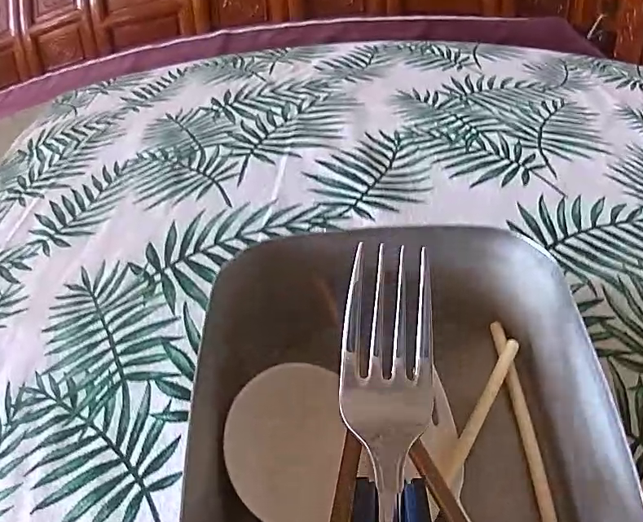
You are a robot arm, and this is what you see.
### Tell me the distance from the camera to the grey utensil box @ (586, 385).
~13.4 centimeters

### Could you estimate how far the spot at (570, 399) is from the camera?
~14.5 centimeters

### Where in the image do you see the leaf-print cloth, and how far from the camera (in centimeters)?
(64, 336), 23.3 centimeters

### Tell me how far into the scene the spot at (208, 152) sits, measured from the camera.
~35.5 centimeters

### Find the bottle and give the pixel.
not found

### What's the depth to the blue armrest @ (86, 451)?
can't see any blue armrest

